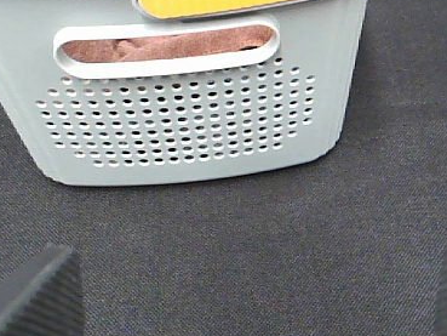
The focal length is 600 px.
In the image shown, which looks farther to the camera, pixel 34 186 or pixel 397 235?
pixel 34 186

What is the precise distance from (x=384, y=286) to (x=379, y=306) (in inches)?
0.53

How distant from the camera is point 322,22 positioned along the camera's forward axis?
0.322 m

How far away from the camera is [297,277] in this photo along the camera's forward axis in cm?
38.4

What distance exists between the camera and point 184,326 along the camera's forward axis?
371 millimetres

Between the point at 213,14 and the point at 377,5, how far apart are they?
0.296m

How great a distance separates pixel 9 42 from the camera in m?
0.321

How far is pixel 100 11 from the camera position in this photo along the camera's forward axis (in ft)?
0.987

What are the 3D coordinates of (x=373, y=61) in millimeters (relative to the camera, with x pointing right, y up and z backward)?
(128, 90, -497)

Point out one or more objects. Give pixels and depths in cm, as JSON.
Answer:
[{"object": "grey perforated basket", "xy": [187, 108], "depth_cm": 36.3}]

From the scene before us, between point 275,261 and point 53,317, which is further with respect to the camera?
point 275,261

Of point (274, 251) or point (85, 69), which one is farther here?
point (274, 251)

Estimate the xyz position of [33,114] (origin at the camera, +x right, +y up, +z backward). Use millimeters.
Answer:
(-115, 33, -370)

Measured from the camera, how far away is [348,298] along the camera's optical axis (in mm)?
373

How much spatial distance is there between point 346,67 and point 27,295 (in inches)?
11.83

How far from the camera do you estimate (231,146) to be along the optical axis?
0.397m

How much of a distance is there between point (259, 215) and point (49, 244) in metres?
0.141

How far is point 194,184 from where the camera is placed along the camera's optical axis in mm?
432
